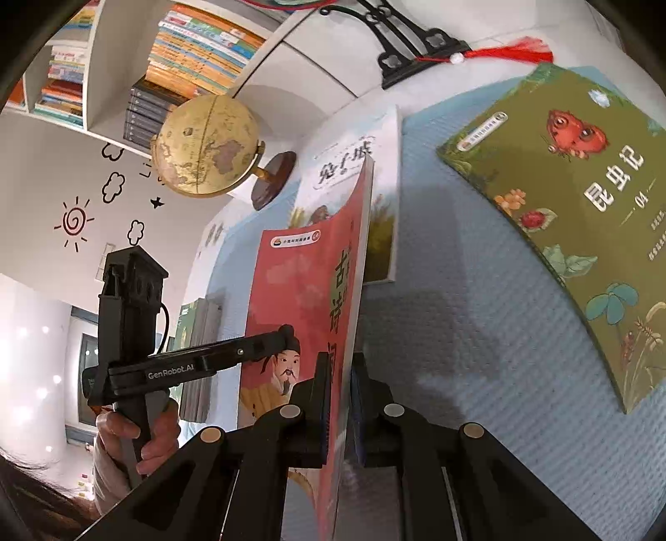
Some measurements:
what is the distance from camera to the spot at column 316, row 88 minus the distance to the spot at pixel column 303, row 322
roughly 139 mm
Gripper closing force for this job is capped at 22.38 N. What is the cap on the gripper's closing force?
22.38 N
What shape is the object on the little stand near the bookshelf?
It is a round ball, a globe with a map on it.
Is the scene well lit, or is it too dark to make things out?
Well lit, with soft shadows
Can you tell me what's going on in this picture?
Black gripper jaws are positioned around a thin red book on a blue textured surface, with other books, a globe and a bookshelf nearby, while a hand holds another black gripper device at the left.
